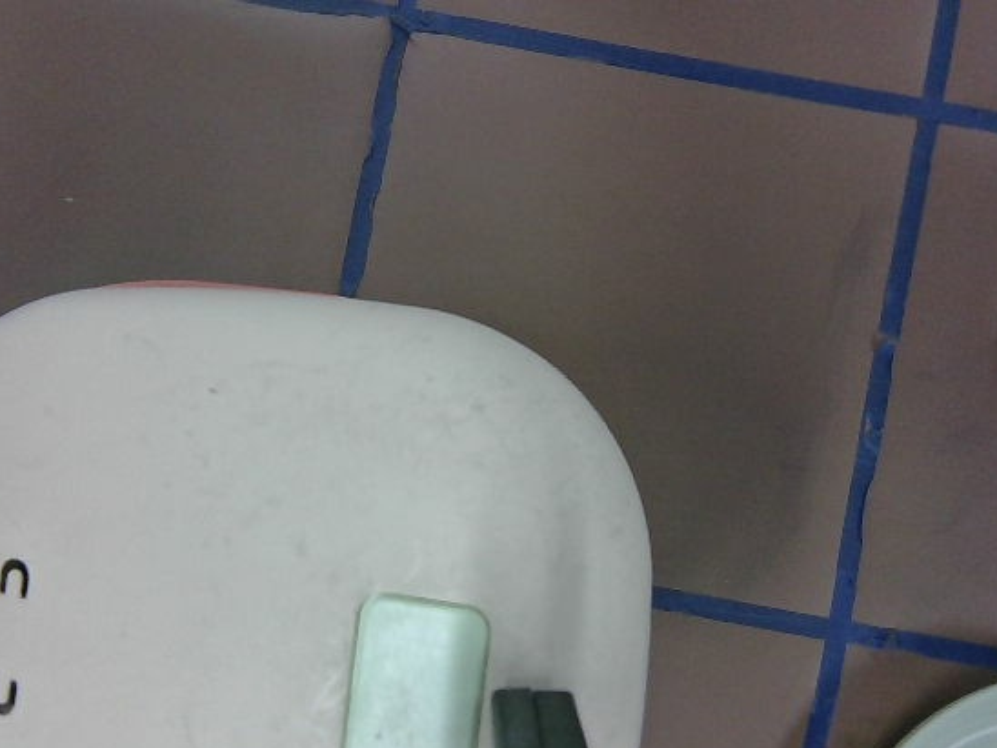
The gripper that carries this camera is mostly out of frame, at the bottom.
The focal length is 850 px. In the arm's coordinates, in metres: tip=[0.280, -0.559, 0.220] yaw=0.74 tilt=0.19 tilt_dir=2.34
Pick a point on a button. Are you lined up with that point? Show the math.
Button: pixel (413, 701)
Going straight down, the gripper lands at: (502, 601)
Offset right in the picture ≈ -0.025 m
Offset up in the picture ≈ 0.001 m
Picture right, in the arm's axes = (cos(yaw), sin(yaw)) = (cos(0.74), sin(0.74)) = (0.738, 0.674)
Picture up, in the arm's axes = (-sin(yaw), cos(yaw)) = (-0.674, 0.738)
Move = offset right * picture right + offset up * picture up = -0.025 * (0.738, 0.674) + 0.001 * (-0.674, 0.738) = (-0.019, -0.016) m
Goal = tip + move = (0.280, -0.559) + (-0.019, -0.016) = (0.261, -0.575) m
Length of the move = sqrt((-0.019)^2 + (-0.016)^2) = 0.025 m
Lined up (within 0.02 m)? 0.025 >= 0.02, so no
